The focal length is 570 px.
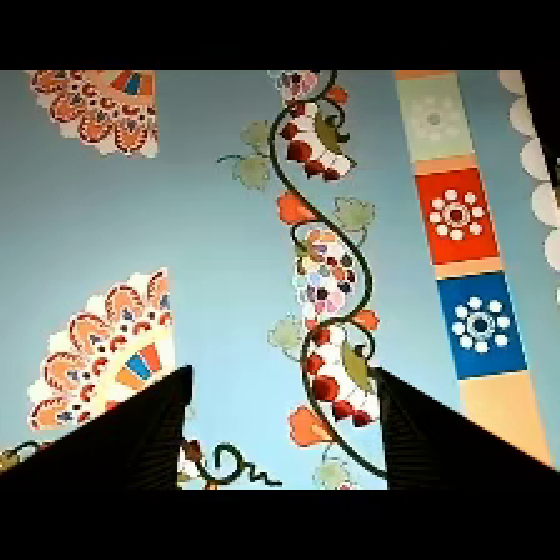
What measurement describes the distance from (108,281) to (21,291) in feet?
0.331

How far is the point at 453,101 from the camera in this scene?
2.333ft

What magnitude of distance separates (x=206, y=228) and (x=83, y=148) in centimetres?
19.3

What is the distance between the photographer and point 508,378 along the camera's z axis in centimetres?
62.6

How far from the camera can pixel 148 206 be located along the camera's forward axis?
70.1 centimetres

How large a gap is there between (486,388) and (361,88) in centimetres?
39.2

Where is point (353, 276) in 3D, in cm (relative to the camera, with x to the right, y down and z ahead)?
(12.6, -4.0, 65.7)

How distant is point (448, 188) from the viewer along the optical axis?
2.227 ft

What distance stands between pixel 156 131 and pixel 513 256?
1.486 feet

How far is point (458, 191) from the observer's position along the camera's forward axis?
2.225ft

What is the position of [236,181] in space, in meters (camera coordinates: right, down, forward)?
(-0.009, -0.157, 0.693)

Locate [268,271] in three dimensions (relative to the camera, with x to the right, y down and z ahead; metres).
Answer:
(0.029, -0.046, 0.660)

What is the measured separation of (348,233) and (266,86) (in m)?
0.223

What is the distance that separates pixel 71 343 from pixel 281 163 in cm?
32.8

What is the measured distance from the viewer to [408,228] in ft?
2.199

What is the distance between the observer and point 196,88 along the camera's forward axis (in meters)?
0.728

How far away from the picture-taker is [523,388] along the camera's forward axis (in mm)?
623

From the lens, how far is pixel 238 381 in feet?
2.045
